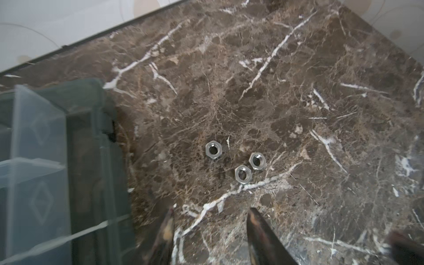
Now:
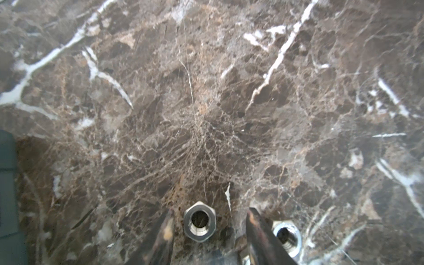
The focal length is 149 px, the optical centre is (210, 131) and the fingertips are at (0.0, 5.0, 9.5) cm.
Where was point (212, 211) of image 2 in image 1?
[220, 146]
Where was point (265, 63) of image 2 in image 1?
[250, 77]
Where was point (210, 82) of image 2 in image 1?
[219, 84]
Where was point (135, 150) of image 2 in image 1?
[178, 116]
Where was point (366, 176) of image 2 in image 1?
[303, 137]
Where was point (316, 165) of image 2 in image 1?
[276, 130]
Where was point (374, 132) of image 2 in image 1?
[309, 116]
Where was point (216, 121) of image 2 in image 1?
[222, 104]
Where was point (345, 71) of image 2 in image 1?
[295, 84]
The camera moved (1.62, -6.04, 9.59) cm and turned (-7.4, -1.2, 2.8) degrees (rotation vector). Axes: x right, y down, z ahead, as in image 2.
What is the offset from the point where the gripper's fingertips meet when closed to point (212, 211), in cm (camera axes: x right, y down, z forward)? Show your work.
In image 1: (220, 146)
Lens distortion: small
With the camera's turn undone = (220, 146) rotated by (7.4, 1.2, -2.8) degrees = (223, 126)
Shift in y = 126 - 211 = -85 px
Pixels from centre = 126 - 131 = -5 px
Depth = (focal length · move down - pixels from centre · move ahead) / shift = (149 · (-6.04) - (-5) · 9.59) / (-85) = (-899.96 - (-47.95)) / (-85) = -852.01 / (-85) = 10.0 cm
Right of the camera ≈ 0.2 cm
Down from the camera ≈ 5.1 cm
From the fingertips = (right, down, depth) - fingertips = (0.2, 5.1, 10.0) - (0.0, 5.0, 9.5) = (0.2, 0.1, 0.5) cm
Would the fingertips close on that exact spot? yes
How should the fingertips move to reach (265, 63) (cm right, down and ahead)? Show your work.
In image 1: (250, 77)
Lens distortion: small, but non-square pixels can throw off triangulation
Depth by eye ≈ 13.9 cm
Right of the camera ≈ 5.2 cm
Down from the camera ≈ -5.9 cm
From the fingertips = (right, down, depth) - fingertips = (5.2, -5.9, 13.9) - (0.0, 5.0, 9.5) = (5.2, -10.9, 4.4) cm
Would the fingertips close on that exact spot? no
